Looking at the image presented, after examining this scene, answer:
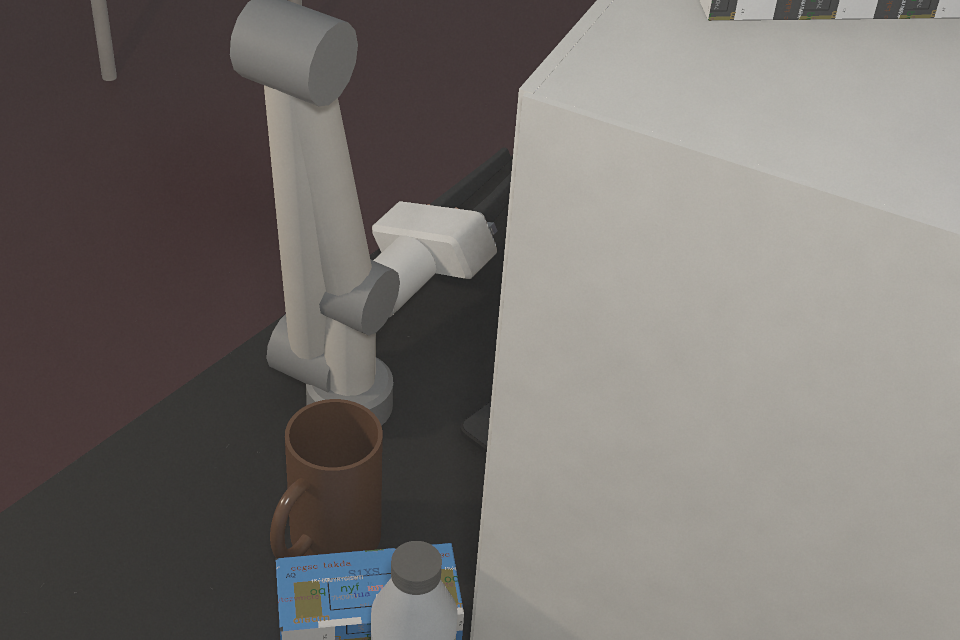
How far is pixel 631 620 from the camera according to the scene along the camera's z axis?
2.618ft

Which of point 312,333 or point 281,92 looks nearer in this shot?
point 281,92

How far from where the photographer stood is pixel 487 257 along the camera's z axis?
1179 millimetres

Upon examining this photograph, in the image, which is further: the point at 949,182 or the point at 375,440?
the point at 375,440

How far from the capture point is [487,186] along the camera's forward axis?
1375 mm

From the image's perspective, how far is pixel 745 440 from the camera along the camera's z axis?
672 millimetres

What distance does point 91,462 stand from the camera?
3.559 feet

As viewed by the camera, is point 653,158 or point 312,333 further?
point 312,333

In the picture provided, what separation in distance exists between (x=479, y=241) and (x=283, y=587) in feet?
1.219

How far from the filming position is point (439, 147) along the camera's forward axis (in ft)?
8.565

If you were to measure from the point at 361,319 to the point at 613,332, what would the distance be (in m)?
0.389

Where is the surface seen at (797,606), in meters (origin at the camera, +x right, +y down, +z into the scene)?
(0.166, 0.150, 0.727)

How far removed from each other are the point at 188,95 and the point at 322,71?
193.0cm

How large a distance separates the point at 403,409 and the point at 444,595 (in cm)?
32.1

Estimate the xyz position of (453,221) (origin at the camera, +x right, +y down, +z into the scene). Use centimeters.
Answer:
(-2.2, -8.3, 117.0)

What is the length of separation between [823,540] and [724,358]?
0.116 m

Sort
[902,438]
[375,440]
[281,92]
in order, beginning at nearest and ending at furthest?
[902,438] < [281,92] < [375,440]

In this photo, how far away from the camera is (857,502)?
66.4 cm

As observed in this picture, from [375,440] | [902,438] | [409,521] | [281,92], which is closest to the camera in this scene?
[902,438]

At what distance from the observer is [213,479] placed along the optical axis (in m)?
1.079

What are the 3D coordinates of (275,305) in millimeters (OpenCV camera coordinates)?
(-332, -24, 2262)

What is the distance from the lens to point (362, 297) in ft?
3.353

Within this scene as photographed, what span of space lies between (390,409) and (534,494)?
377mm
